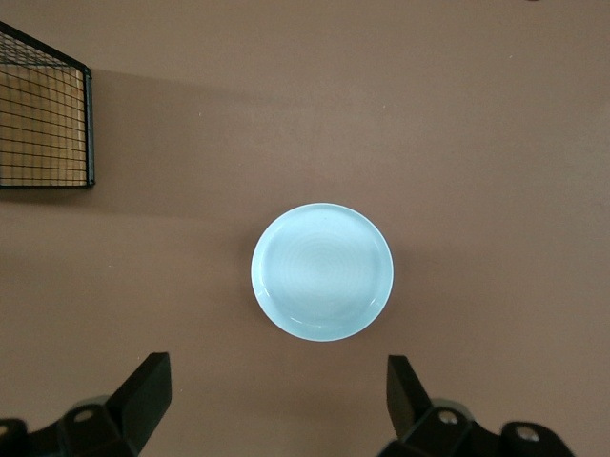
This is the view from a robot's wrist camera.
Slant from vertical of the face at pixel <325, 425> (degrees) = 90°
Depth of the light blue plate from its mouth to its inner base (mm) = 18 millimetres
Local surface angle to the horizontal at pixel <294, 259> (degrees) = 2°
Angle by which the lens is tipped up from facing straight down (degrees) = 8°
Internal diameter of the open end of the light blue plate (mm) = 170 millimetres
